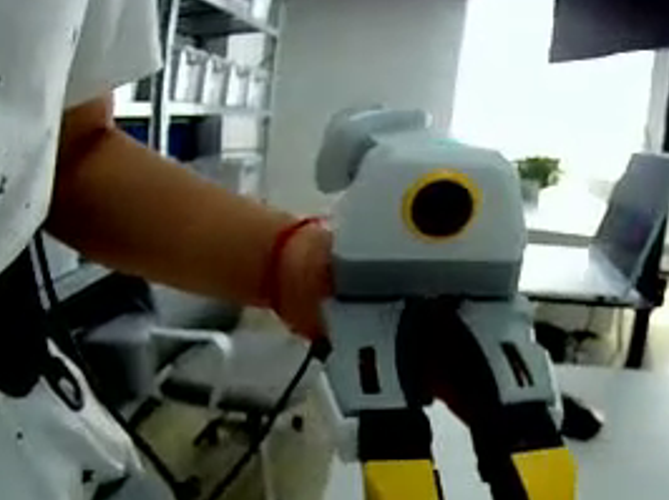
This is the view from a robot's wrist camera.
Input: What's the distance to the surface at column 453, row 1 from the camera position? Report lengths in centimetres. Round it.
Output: roughly 411 cm
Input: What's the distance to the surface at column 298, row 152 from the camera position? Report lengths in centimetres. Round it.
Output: roughly 458 cm
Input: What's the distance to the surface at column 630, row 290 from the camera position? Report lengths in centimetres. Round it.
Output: roughly 76 cm
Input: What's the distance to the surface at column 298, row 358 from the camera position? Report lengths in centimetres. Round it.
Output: roughly 160 cm
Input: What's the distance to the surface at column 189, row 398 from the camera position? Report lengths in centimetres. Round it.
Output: roughly 146 cm
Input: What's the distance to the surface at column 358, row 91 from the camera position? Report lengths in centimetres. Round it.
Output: roughly 440 cm
